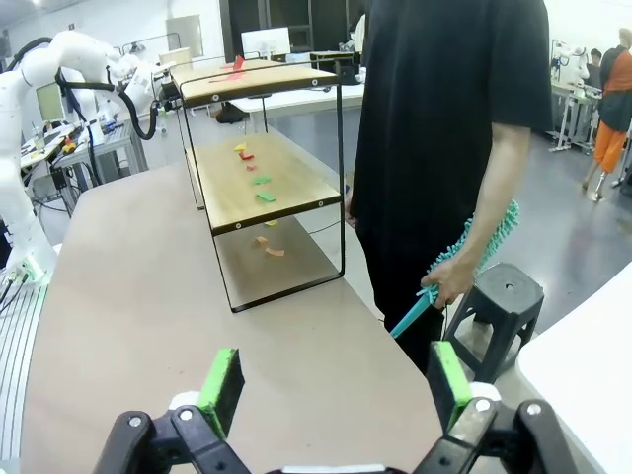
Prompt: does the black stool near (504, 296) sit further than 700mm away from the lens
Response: Yes

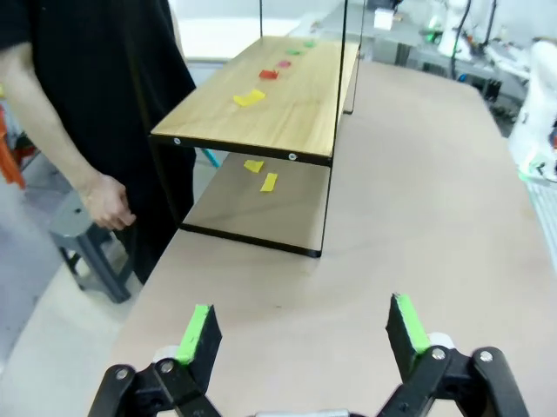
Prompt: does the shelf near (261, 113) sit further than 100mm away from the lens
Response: Yes

